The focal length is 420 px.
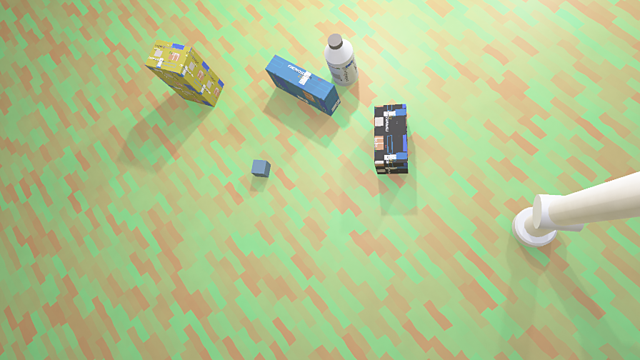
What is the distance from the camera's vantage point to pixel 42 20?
126.6 cm

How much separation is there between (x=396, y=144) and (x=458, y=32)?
33.5cm

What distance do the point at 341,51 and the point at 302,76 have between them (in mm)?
101

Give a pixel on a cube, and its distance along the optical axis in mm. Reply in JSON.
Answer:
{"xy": [261, 168], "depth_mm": 949}

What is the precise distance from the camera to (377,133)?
0.864 metres

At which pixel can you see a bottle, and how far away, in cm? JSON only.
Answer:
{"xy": [341, 61], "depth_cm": 89.5}

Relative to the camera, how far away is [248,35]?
1091 millimetres

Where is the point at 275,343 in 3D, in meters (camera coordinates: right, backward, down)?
(-0.092, -0.871, 0.335)

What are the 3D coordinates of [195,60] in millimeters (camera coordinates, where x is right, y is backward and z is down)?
(-275, -934, -264)

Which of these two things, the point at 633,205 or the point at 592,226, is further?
the point at 592,226

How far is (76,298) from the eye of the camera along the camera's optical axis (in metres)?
0.995

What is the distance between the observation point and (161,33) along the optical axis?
1155mm

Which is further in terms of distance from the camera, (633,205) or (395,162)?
(395,162)

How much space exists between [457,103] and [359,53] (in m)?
0.259

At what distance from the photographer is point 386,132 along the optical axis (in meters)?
0.860

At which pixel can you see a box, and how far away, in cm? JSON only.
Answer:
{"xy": [391, 139], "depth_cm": 85.4}

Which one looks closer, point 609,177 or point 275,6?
point 609,177

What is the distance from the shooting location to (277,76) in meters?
0.944

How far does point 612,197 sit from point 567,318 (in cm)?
43.5

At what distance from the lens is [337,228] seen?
2.976 feet
